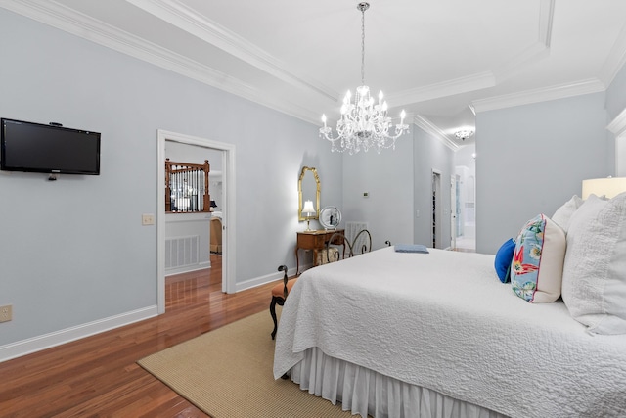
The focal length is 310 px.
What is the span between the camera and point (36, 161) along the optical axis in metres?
2.42

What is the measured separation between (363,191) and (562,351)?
488 cm

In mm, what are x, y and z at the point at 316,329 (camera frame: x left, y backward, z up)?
(-21, -1883, -737)

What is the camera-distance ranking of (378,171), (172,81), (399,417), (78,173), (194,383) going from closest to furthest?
(399,417) < (194,383) < (78,173) < (172,81) < (378,171)

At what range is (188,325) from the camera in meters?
3.03

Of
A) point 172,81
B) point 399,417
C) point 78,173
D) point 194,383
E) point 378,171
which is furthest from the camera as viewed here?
point 378,171

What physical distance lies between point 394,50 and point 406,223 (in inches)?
116

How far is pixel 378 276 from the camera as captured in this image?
197 centimetres

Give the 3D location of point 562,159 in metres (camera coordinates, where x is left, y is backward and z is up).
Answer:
(-3.37, -4.14, 0.67)

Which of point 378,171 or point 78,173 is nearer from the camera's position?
point 78,173

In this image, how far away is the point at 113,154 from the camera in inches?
115

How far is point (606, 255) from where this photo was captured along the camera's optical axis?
1185 mm

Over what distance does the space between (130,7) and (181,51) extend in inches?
29.0

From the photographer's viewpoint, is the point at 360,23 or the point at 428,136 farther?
the point at 428,136

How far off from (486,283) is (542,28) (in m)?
2.77

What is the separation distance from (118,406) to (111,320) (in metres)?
1.34

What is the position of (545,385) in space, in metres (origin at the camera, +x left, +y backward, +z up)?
(-0.89, -1.17, -0.67)

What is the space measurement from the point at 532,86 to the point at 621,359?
13.7 ft

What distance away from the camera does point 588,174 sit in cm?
400

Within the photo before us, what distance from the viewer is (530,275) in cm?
150

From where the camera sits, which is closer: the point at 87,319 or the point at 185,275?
the point at 87,319

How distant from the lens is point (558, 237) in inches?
56.3

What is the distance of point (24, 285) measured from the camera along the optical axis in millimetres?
2441
